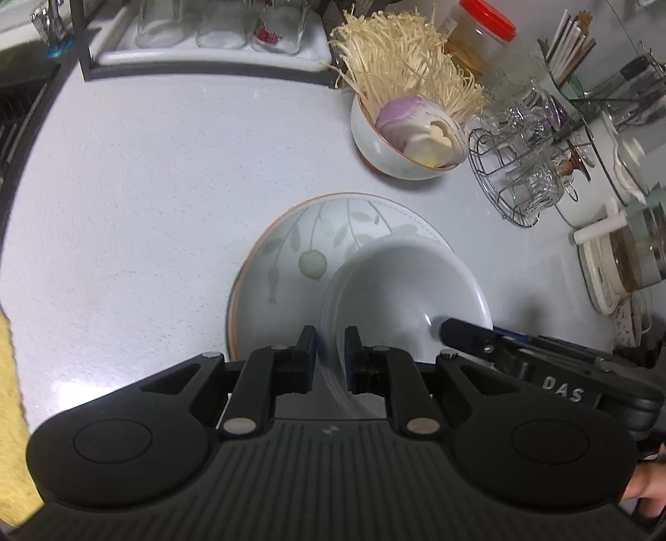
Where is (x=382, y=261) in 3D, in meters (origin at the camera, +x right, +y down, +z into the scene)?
(0.030, 0.001, 0.180)

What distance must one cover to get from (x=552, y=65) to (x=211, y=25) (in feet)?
1.637

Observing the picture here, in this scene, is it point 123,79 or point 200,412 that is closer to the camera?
point 200,412

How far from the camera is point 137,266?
196 mm

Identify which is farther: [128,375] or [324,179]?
[324,179]

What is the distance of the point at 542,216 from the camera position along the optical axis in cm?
43.4

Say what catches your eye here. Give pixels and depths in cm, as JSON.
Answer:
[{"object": "pale speckled counter", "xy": [145, 187], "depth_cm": 21.3}, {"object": "red-lidded jar", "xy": [478, 37], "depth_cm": 30.7}, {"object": "white bowl", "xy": [399, 286], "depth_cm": 19.5}, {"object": "leaf-patterned plate", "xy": [287, 258], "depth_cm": 20.6}, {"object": "halved purple onion", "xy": [411, 124], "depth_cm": 21.8}, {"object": "tray", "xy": [207, 54], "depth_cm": 25.3}]

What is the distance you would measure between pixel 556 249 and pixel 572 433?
1.657 ft

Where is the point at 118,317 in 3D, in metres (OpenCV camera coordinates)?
(-0.150, 0.040, 0.180)

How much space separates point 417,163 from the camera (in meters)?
0.240

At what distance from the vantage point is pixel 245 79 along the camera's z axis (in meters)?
0.284

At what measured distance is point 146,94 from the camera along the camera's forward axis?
0.235m

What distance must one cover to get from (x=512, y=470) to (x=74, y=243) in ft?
0.897

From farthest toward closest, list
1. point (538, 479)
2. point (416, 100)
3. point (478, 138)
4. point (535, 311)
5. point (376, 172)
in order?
point (478, 138), point (535, 311), point (376, 172), point (416, 100), point (538, 479)

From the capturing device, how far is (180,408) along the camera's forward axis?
61 mm

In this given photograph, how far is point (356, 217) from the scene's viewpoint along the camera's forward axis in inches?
9.09

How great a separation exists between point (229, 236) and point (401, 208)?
0.134 m

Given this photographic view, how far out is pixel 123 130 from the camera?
0.704 feet
